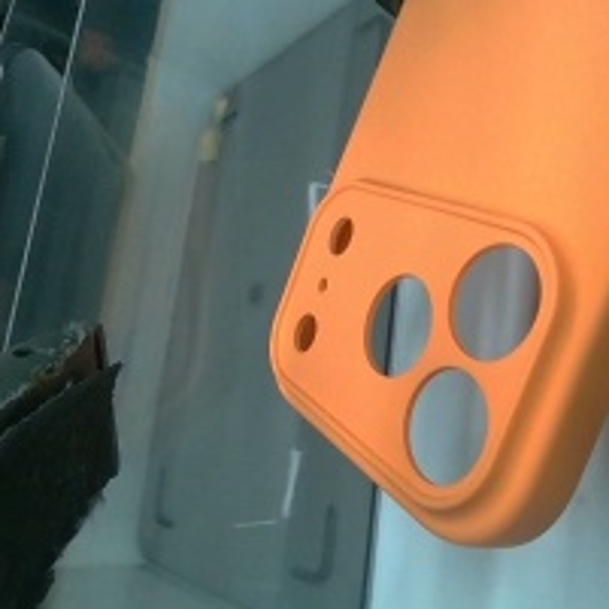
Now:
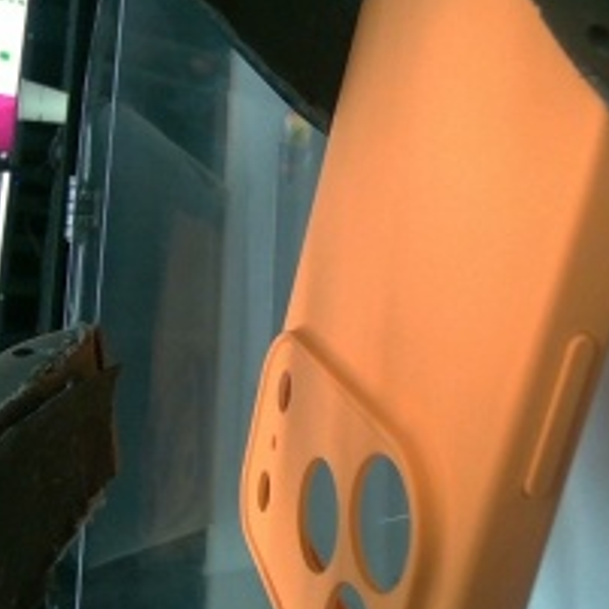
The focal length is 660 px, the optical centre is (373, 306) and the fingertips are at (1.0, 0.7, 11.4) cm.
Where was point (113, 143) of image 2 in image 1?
[25, 90]
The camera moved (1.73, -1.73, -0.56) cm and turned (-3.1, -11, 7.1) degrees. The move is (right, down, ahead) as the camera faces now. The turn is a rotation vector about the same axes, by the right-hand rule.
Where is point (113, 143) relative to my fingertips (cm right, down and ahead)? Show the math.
Same point in image 1: (25, 90)
Lens distortion: small
Corrected for the turn = (25, 90) rotated by (3.1, 11, -7.1) degrees = (145, 104)
Parallax in y = 104 - 143 = -39 px
Pixels from centre = 104 - 306 = -202 px
Depth = (focal length × move down - pixels from centre × move ahead) / parallax = (660 × (-1.73) - (-202) × (-0.56)) / (-39) = (-1141.8 - 113.12) / (-39) = -1254.92 / (-39) = 32.2 cm
Right of the camera = (x - centre x) × depth / focal length = (113 - 373) × 32.2 / 660 = -12.7 cm
Down from the camera = (y - centre y) × depth / focal length = (143 - 306) × 32.2 / 660 = -8.0 cm
Offset = (right, down, depth) - fingertips = (-12.7, -8.0, 32.2) - (1.0, 0.7, 11.4) = (-13.7, -8.7, 20.8) cm
Is that point where the fingertips would close? no
